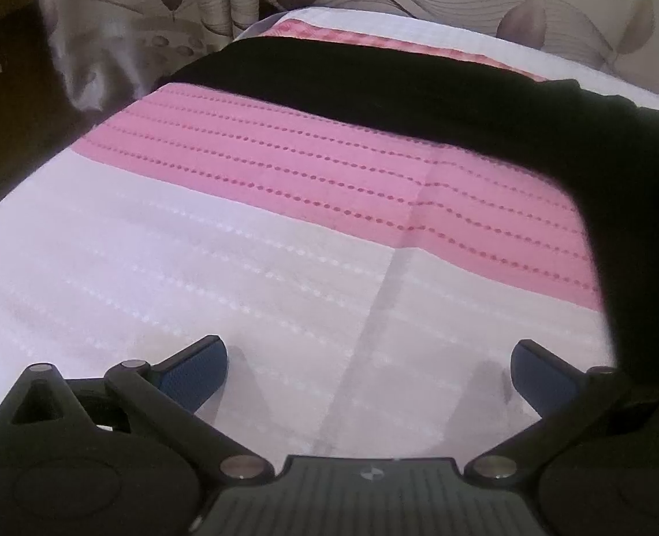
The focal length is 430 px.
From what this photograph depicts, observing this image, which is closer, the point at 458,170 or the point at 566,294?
the point at 566,294

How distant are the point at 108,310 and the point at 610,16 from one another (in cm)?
54.4

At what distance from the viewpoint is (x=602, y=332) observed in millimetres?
167

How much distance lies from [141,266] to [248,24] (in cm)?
42.2

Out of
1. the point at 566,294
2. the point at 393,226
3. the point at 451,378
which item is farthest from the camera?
the point at 393,226

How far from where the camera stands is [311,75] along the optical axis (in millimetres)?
321

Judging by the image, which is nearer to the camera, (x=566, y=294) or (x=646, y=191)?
(x=566, y=294)

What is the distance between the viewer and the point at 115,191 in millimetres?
228

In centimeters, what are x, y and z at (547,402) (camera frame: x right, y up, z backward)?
(6.2, -4.0, -10.9)

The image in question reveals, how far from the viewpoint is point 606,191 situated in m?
0.232

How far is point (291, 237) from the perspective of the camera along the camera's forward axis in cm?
20.7

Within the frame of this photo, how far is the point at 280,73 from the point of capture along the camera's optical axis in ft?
1.064

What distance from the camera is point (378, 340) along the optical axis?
16.8cm

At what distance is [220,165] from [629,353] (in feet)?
0.781

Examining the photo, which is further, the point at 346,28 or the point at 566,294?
the point at 346,28

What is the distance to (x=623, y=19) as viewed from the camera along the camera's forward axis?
344 millimetres

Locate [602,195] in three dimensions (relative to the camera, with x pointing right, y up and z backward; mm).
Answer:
(172, 44, -230)

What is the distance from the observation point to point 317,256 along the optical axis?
198 mm

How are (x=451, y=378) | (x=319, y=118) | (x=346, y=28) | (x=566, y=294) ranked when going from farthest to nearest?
(x=346, y=28) > (x=319, y=118) > (x=566, y=294) > (x=451, y=378)

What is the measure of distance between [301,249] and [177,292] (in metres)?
0.061

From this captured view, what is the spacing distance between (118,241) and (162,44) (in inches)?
22.28

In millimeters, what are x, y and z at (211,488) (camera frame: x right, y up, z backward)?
(-20, -36, -61)

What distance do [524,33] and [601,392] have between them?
19.43 inches
